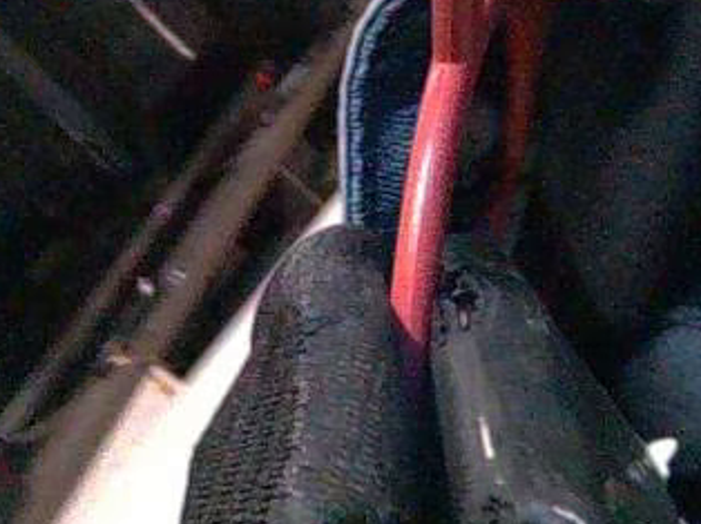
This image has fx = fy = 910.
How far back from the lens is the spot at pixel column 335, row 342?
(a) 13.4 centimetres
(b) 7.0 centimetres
b
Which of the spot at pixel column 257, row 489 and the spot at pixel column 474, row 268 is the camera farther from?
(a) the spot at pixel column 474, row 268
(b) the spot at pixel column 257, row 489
a
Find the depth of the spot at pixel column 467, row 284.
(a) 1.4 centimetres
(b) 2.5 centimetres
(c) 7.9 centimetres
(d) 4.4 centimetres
c
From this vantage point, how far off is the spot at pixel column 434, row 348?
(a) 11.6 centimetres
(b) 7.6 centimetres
b
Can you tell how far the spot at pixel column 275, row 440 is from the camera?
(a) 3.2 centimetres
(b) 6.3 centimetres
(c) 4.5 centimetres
b
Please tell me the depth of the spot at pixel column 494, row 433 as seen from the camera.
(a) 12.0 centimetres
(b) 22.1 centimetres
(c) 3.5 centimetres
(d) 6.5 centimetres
d
